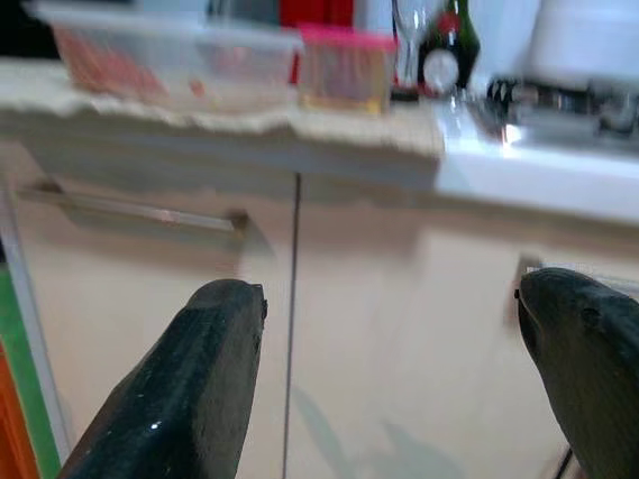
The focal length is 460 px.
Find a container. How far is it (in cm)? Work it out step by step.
Pixel: (348, 65)
Opposite edges: (300, 66), (393, 73)
Size in pixels = √((393 - 300)² + (73 - 66)²) = 93 px
Actual size ≈ 8.7 cm
Depth = focal length × actual size / size in pixels = 460 × 8.7 / 93 = 43.0 cm
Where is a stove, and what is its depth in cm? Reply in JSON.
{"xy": [522, 113], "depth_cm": 36.8}
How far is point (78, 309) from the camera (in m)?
0.487
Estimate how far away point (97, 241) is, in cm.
44.2
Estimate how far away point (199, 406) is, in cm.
6.1
